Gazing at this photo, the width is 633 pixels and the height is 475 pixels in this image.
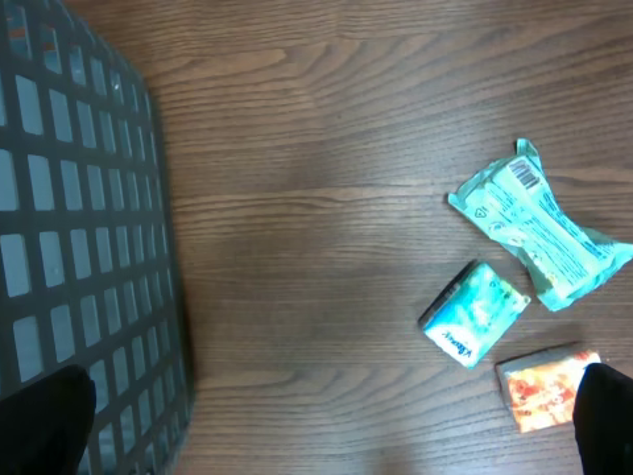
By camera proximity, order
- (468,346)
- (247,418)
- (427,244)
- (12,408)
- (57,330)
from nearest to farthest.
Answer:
1. (12,408)
2. (57,330)
3. (468,346)
4. (427,244)
5. (247,418)

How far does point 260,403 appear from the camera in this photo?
0.397 meters

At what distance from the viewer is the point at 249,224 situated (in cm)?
38.6

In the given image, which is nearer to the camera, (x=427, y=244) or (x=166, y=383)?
(x=166, y=383)

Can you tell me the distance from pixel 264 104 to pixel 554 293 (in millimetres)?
283

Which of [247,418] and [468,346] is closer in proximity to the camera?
[468,346]

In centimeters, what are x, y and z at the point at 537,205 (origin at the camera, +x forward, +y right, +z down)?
(32.4, 16.9, -2.5)

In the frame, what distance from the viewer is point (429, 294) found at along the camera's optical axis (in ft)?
1.212

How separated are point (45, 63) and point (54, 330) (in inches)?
5.17

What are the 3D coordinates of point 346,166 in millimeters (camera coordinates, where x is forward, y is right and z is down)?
(371, 26, -61)

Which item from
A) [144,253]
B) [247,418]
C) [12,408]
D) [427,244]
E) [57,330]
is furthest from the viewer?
[247,418]

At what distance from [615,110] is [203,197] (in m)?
0.353

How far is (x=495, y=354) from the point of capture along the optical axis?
366mm

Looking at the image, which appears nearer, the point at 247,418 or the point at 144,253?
the point at 144,253

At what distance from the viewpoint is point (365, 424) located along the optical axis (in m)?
0.385

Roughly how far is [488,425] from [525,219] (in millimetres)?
184

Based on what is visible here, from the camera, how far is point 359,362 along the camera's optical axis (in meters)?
0.382

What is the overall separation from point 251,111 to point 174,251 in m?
0.142

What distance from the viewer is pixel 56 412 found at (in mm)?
74

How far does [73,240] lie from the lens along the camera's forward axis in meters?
0.218

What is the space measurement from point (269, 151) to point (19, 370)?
257mm

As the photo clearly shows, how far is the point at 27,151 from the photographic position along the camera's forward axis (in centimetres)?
19.1

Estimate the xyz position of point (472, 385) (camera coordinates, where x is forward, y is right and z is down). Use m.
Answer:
(0.370, 0.136, 0.129)
